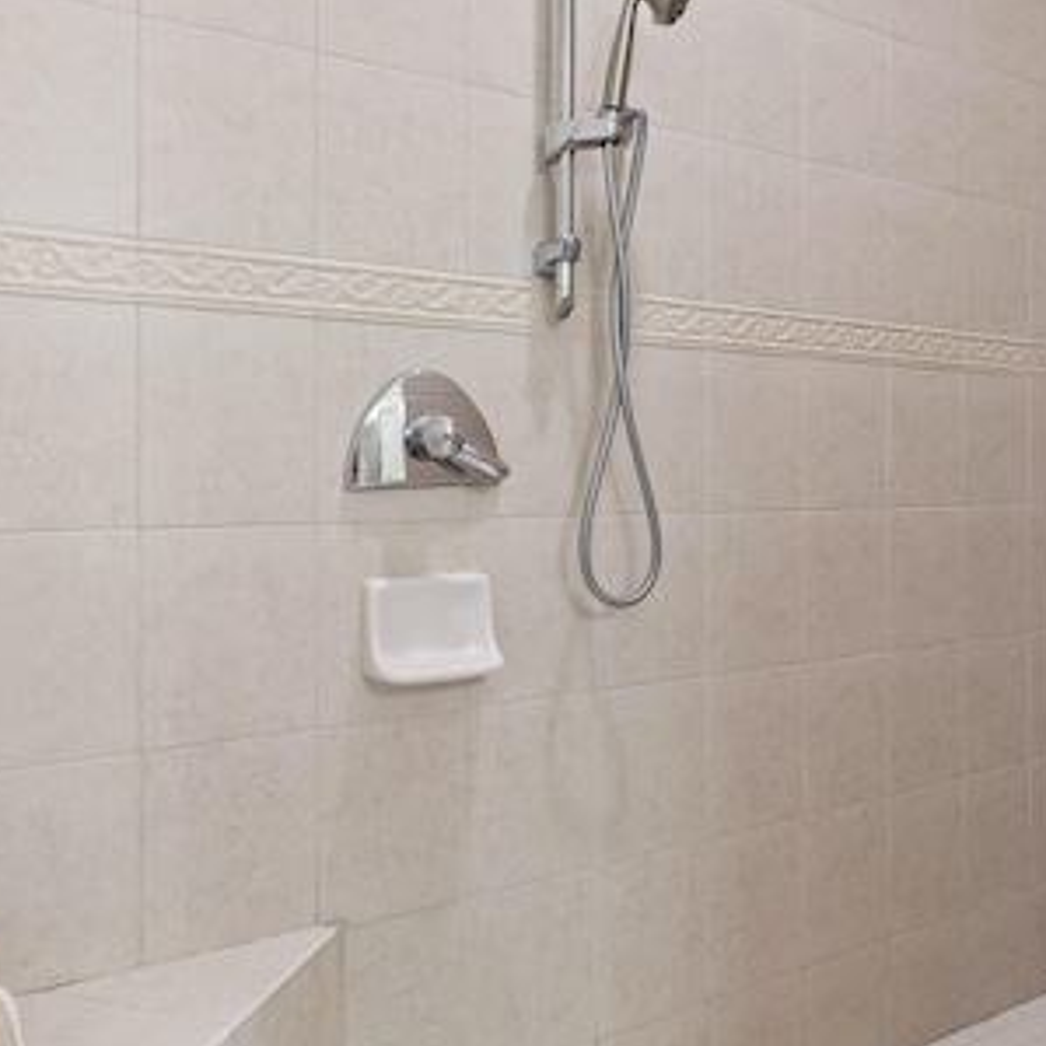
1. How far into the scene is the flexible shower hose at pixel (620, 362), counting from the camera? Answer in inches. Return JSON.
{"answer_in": 55.7}
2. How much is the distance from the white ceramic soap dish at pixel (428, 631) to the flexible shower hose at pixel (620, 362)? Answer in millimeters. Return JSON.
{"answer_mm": 400}
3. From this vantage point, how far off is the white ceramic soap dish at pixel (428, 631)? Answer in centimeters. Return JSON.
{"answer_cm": 135.5}
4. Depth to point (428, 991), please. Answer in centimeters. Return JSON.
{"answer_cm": 136.2}
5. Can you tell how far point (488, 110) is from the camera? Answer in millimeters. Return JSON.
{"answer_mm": 1389}
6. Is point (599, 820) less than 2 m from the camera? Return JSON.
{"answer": true}
